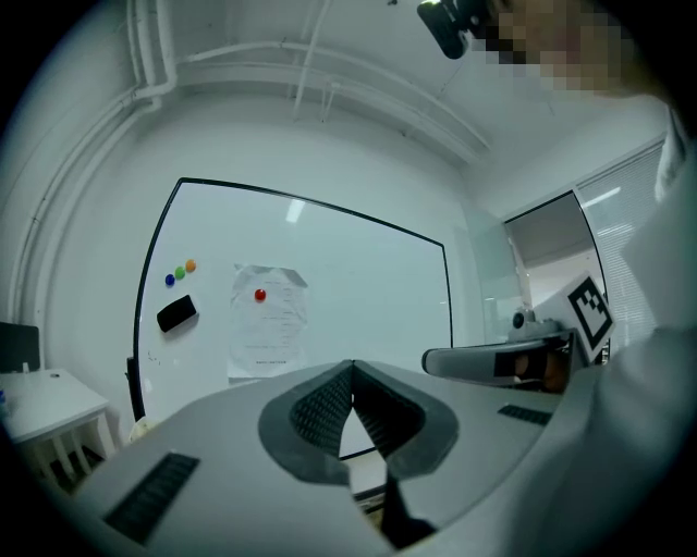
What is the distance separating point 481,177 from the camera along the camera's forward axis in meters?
1.707

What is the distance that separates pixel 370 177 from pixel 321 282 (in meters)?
1.102

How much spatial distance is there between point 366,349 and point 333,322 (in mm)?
144

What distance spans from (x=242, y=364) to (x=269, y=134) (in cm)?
145.3

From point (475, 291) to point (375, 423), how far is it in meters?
1.658

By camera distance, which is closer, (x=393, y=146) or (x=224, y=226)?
(x=224, y=226)

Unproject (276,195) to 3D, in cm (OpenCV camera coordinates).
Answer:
(-23.9, -27.3, 47.3)

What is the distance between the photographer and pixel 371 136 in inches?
53.52

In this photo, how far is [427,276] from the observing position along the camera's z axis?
71.7 centimetres

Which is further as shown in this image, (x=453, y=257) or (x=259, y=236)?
(x=453, y=257)

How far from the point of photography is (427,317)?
2.184ft

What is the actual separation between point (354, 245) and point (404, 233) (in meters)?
0.283

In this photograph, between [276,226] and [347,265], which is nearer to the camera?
[276,226]

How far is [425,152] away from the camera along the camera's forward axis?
1738mm

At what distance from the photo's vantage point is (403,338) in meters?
0.583

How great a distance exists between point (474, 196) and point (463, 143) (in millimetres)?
752

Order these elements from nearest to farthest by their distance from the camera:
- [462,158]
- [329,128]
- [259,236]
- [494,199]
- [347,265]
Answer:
[259,236] → [347,265] → [329,128] → [494,199] → [462,158]

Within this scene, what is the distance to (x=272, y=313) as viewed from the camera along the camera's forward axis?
0.405m

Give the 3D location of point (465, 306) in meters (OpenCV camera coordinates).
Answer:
(1.034, 0.242, 1.290)

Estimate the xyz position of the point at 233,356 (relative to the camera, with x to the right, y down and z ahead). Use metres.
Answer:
(-0.289, 0.192, 0.337)

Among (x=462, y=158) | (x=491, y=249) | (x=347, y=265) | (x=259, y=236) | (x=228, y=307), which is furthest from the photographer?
(x=462, y=158)

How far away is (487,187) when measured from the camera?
1.656 meters

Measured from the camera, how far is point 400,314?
59.7cm
